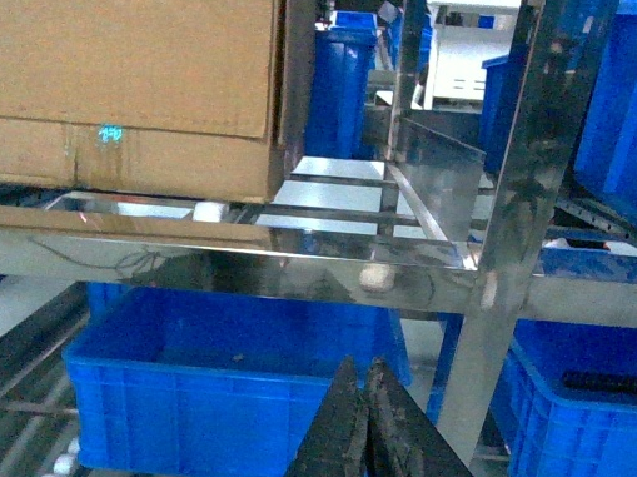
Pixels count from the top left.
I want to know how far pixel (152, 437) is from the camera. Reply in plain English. The range from the camera to pixel (152, 437) is 60.9 centimeters.
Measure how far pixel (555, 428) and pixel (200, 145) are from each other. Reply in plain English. Measured point to point, pixel (555, 428) and pixel (200, 145) are 50.7 centimeters apart.
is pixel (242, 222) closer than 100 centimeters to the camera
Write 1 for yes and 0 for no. 1
